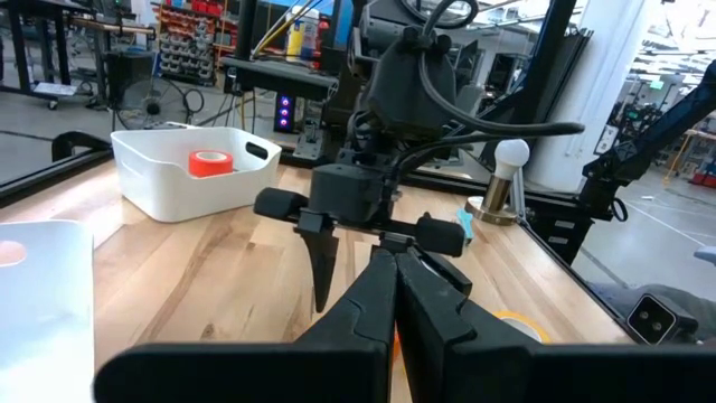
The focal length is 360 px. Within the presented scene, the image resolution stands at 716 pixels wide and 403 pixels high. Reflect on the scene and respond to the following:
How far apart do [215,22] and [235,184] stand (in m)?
3.87

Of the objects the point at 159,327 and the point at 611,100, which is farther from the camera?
the point at 611,100

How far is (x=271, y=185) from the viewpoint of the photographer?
1.843ft

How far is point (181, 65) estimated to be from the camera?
370.3 centimetres

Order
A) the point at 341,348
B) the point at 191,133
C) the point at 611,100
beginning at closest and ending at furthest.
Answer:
the point at 341,348, the point at 191,133, the point at 611,100

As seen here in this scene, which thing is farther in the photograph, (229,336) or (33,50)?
(33,50)

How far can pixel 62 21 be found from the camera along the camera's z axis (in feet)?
10.39

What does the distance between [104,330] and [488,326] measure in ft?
1.07

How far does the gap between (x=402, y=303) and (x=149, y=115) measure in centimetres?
377.6

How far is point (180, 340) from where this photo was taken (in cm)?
29.5

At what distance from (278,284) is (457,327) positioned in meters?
0.34

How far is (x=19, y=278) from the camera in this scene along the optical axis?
274 millimetres

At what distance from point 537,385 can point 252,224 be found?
48.2cm

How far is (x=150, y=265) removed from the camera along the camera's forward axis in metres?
0.37

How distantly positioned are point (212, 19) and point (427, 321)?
431.7 cm

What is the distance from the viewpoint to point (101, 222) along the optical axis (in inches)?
16.69

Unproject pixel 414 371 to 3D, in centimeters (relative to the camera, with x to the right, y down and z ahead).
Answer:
(1.2, 3.7, 8.0)

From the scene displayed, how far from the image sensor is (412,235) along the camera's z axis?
30.1cm

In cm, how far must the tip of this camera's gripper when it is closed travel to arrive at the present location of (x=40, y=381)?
28.3

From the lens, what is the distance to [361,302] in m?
0.07

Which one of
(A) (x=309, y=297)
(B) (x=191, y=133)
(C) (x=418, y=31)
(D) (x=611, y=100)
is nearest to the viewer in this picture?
(C) (x=418, y=31)

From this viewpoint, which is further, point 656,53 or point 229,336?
point 656,53

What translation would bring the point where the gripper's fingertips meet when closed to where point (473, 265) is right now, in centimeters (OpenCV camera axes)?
(14.8, 6.6, 39.7)

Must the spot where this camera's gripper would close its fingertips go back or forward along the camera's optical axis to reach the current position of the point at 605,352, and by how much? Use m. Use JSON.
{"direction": "back", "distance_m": 0.074}

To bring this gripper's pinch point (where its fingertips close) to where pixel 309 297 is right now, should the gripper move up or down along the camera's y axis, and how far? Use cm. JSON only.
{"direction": "down", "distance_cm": 7.7}

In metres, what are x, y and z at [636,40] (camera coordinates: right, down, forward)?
(2.398, -1.433, 3.125)

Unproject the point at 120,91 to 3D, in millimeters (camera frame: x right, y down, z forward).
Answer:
(-2152, -1016, 3201)
